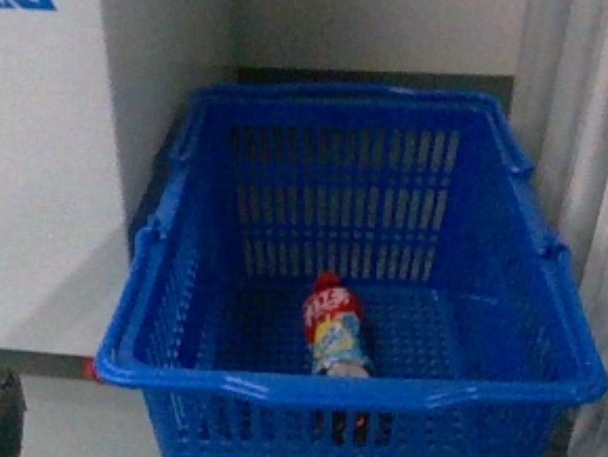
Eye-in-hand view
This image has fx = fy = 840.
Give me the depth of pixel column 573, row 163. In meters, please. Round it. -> Approx. 0.80 m.
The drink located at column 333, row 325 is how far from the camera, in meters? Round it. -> Approx. 0.87 m.
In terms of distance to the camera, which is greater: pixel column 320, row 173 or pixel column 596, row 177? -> Pixel column 320, row 173.
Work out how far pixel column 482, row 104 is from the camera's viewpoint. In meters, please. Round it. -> Approx. 0.87 m.
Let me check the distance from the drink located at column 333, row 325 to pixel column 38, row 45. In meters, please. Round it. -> Approx. 0.40 m.
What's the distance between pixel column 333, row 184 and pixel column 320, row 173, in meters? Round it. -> Approx. 0.02 m.
